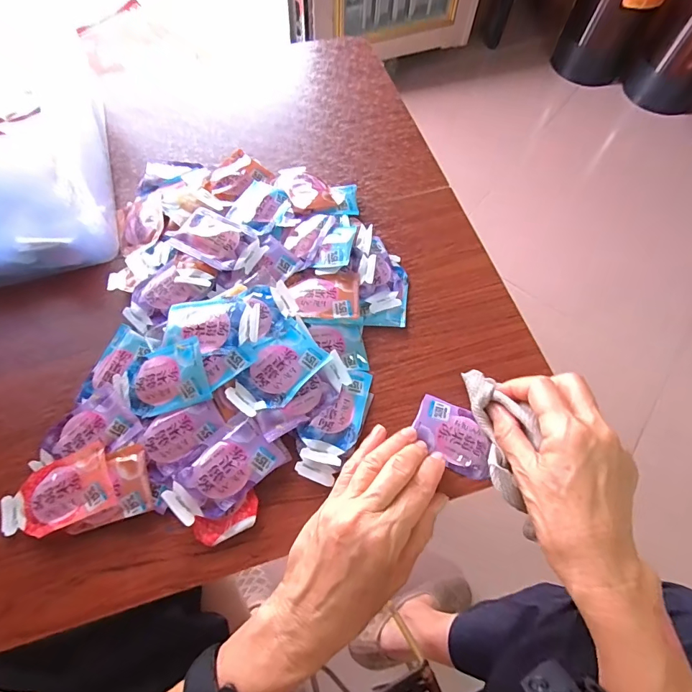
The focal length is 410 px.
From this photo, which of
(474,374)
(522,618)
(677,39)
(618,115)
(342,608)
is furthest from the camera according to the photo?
(618,115)

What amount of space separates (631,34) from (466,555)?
1.670 meters

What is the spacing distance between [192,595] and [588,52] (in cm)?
184.0

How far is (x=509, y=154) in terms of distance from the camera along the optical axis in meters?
1.630

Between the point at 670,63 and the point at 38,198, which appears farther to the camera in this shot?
the point at 670,63

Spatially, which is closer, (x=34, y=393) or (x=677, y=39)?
(x=34, y=393)

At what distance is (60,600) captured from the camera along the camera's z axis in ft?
0.884

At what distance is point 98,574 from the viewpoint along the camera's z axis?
27.6 cm

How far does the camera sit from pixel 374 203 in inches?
16.44

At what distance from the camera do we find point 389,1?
1.132 meters

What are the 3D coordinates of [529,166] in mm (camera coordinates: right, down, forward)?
(730, -713, 1628)

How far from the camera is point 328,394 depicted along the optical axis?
319 mm

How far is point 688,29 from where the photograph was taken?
119.7 cm

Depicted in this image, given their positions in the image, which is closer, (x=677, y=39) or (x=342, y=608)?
(x=342, y=608)

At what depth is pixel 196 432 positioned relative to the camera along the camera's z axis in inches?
11.72

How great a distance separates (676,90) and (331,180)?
158.4cm

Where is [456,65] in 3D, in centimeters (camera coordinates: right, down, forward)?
(40.4, -102.4, 149.4)

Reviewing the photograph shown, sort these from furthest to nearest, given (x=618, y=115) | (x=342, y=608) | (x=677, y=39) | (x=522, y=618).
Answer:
(x=618, y=115), (x=677, y=39), (x=522, y=618), (x=342, y=608)

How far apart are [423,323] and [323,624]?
0.233 m

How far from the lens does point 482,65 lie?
1507 millimetres

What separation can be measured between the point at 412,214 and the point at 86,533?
0.383m

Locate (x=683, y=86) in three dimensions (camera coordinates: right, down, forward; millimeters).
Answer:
(1099, -844, 1336)

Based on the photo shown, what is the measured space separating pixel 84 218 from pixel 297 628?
33.6cm
